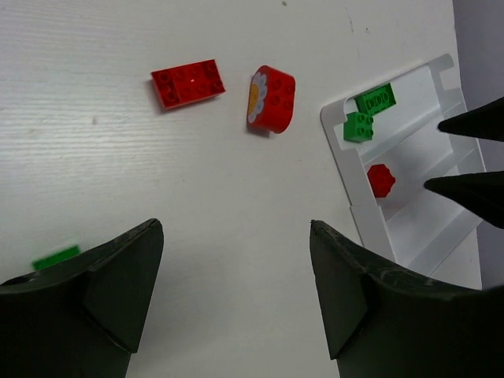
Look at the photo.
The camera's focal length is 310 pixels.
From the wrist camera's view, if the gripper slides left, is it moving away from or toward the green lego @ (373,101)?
away from
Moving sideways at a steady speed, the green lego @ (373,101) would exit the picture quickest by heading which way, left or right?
right
